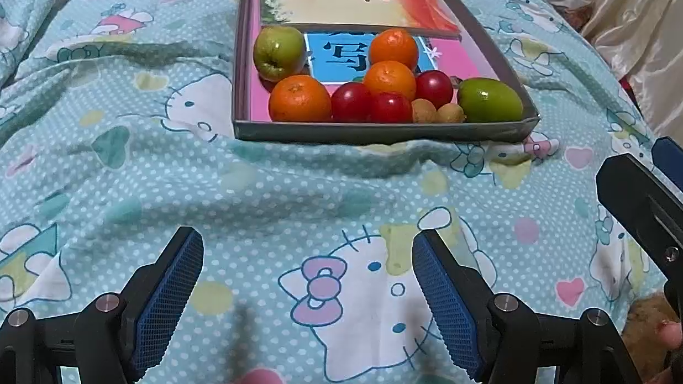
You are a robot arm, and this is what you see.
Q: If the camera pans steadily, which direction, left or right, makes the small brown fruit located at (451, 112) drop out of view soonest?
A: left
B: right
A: A
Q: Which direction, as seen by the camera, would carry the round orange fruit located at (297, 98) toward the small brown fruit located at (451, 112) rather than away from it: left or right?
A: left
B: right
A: B
